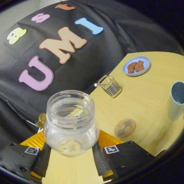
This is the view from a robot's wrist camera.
[request] Given the spot at pixel column 87, row 67 and the blue plate at column 136, row 66, return the one closer to the camera.
[reply] The blue plate at column 136, row 66.
[request] Given the black cloth wall at column 9, row 89 and the round brownish coaster at column 124, row 127, return the one closer to the camera.
[reply] The round brownish coaster.
[request] Given the spot at pixel column 121, row 121 and the spot at pixel column 37, row 61, return the one closer to the camera.
[reply] The spot at pixel column 121, row 121.
[request] Given the spot at pixel column 129, row 125 and the spot at pixel column 85, row 69, return the one closer to the camera.
[reply] The spot at pixel column 129, row 125.
[request] How far does the camera sit from the spot at pixel column 4, row 98? Use m.
[reply] 0.507 m.
[request] Is the separation between the spot at pixel column 96, row 65 and the camera under 0.3 m? Write 1 for yes and 0 for no.
[reply] 0
[request] What's the length of the vector from the spot at pixel column 4, row 98 to the black cloth wall at column 9, row 89? Use m.
[reply] 0.133 m.
[request] What is the Euclidean distance between the round brownish coaster at column 124, row 127 and the blue plate at column 136, row 66? Use m.
[reply] 0.433 m.
